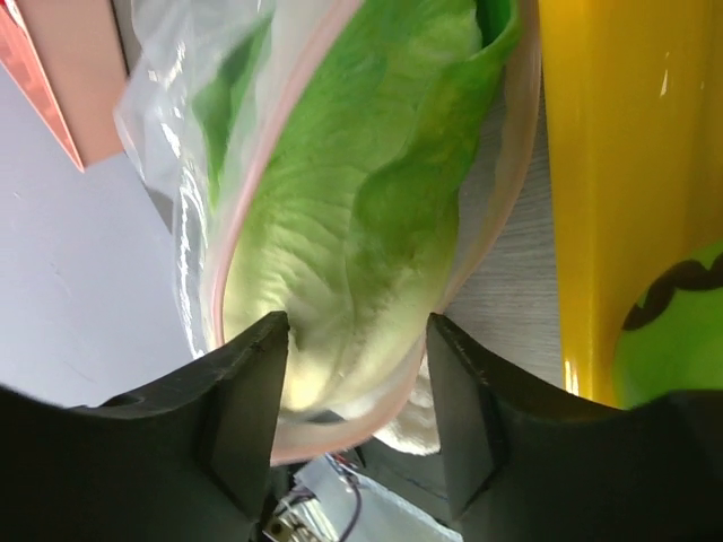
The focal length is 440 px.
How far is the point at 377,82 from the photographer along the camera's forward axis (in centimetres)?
12.2

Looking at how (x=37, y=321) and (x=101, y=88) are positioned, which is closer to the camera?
(x=101, y=88)

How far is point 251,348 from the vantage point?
109mm

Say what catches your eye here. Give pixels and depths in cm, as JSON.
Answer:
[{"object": "pale green leafy toy cabbage", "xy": [351, 192], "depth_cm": 12.9}]

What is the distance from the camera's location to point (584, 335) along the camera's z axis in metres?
0.129

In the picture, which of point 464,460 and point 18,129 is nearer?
point 464,460

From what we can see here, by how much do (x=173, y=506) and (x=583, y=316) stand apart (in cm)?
11.2

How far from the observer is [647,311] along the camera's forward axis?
0.380 ft

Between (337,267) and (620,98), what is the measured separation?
0.085 metres

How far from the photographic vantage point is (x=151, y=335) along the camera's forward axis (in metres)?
0.767

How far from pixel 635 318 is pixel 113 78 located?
0.553 m

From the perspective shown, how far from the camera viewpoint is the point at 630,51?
0.097 meters

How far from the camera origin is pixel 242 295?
15.3 cm

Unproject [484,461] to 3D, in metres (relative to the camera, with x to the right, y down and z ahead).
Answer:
(0.022, 0.035, 0.081)

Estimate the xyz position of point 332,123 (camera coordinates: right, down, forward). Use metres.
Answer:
(-0.009, -0.042, 0.126)

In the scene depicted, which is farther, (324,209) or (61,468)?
(324,209)

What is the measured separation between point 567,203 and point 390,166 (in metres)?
0.048

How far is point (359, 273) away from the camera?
13.4cm
